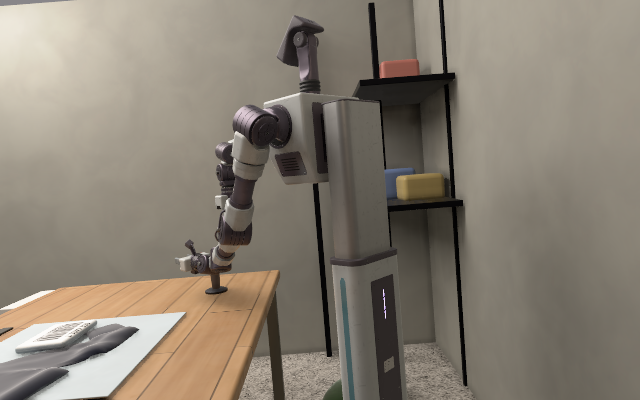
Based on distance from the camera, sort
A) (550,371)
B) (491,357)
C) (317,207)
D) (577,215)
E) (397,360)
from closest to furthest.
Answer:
1. (577,215)
2. (397,360)
3. (550,371)
4. (491,357)
5. (317,207)

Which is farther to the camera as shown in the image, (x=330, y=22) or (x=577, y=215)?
(x=330, y=22)

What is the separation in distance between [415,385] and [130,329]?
1612 mm

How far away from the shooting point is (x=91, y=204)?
286.4 centimetres

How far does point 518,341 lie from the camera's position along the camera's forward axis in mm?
1654

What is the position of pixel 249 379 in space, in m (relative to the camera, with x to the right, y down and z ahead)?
(-0.410, 1.044, 2.615)

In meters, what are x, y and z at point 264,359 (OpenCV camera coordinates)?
(-0.356, 1.023, 2.885)

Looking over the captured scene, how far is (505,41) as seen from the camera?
5.119 feet

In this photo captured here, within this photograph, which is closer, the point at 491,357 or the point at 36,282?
the point at 491,357

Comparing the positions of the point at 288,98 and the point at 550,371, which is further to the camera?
the point at 550,371

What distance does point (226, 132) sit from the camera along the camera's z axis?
284.5 centimetres

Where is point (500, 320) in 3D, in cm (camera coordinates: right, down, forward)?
(72.7, 48.5, 181.0)

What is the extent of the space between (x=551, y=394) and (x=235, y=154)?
124.3 centimetres

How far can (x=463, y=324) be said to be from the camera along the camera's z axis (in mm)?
2305

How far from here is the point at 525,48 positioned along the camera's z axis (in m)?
1.422

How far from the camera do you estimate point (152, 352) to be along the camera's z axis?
3.946ft

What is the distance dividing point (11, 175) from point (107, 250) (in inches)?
30.01

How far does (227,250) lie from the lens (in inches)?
57.56

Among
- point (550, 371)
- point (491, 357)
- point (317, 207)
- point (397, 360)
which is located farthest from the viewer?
point (317, 207)

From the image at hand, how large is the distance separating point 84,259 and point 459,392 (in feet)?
7.788

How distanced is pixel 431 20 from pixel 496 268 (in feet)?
4.605

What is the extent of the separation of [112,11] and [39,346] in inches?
89.46

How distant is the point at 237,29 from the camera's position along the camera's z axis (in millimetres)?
2808
